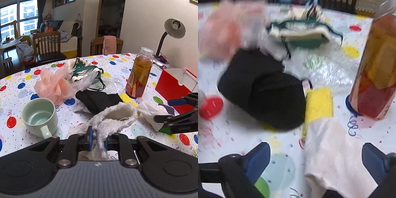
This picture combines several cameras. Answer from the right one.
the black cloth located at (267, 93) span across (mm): 124
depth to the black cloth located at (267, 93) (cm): 24.9
